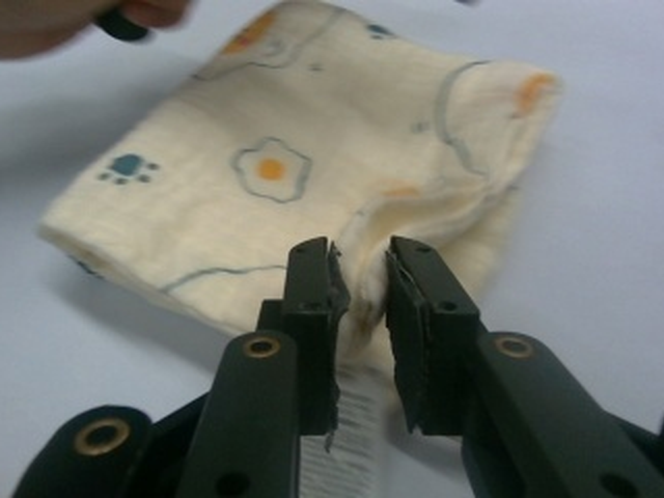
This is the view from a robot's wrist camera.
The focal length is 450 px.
What is the distance between the camera and the cloth located at 318,177? (in centimeters)
~15.9 cm
From the camera, how far is the white label located at 353,436? (in centimeters)
~12.9 cm
is the surface at 455,81 further away than 7.9 cm from cam
Yes
